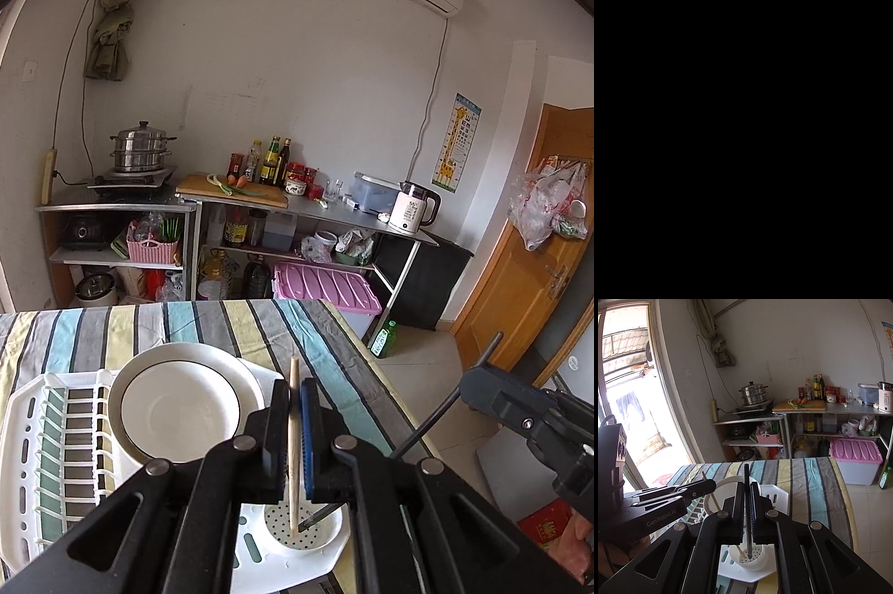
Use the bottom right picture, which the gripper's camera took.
distance from camera to the spot at pixel (674,528) ... 6 cm.
the spot at pixel (685,421) z distance from camera ... 119 cm.
distance from camera to the spot at pixel (723,408) ... 155 cm.
range to the spot at pixel (731,478) ... 40 cm.
the spot at pixel (692,344) observed depth ... 106 cm.
viewer distance to the spot at pixel (707,382) ... 132 cm.
